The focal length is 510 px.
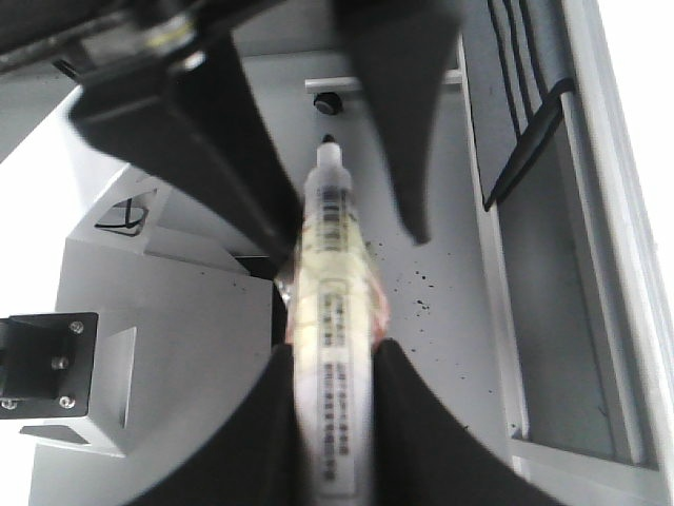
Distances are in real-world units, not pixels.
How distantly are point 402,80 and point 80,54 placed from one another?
55 mm

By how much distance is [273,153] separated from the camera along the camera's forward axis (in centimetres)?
11.5

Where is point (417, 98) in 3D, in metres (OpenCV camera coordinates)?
(0.014, -0.027, 0.097)

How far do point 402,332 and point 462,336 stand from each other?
12.5 centimetres

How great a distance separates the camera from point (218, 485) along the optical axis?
65 millimetres

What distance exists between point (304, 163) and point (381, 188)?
19.2cm

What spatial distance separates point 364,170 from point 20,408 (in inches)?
37.07

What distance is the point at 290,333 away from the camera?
11.0 cm

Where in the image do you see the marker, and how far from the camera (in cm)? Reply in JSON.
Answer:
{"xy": [332, 306], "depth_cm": 10.4}

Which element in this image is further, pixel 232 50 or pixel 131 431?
pixel 131 431

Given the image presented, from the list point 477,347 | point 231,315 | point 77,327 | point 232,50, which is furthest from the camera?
point 477,347

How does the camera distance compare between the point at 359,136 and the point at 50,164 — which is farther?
the point at 359,136

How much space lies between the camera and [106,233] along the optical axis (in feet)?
1.749

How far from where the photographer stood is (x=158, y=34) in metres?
0.086

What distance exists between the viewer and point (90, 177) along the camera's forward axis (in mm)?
485

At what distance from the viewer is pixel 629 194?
0.925ft

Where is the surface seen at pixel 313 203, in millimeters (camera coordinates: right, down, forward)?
(-7, -10, 129)

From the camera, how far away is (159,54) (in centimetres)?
8.6
